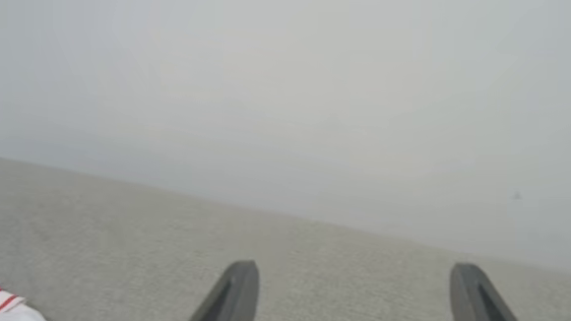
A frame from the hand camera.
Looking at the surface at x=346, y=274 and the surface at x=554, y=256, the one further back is the surface at x=554, y=256.
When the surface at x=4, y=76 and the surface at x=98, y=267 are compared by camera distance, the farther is the surface at x=4, y=76.
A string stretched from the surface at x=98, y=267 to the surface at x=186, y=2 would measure 0.334 metres.
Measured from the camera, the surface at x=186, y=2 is 0.584 metres away.
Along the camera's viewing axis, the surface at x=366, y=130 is 0.564 metres out.
